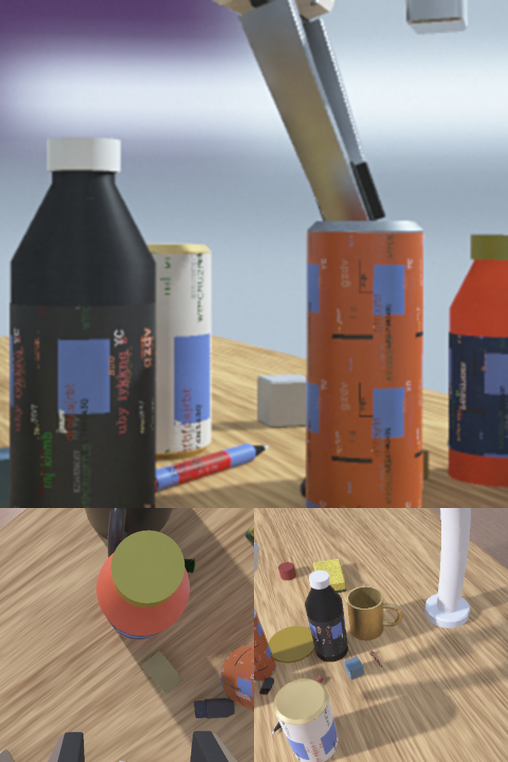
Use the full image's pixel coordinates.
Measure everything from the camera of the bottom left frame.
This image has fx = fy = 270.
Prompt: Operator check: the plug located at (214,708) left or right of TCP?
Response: Right

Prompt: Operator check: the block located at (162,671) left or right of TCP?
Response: Right

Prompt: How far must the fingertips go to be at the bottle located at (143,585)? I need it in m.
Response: 0.069 meters

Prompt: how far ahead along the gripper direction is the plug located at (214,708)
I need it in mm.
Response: 110 millimeters

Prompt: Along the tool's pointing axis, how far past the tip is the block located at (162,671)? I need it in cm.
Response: 11.7 centimeters

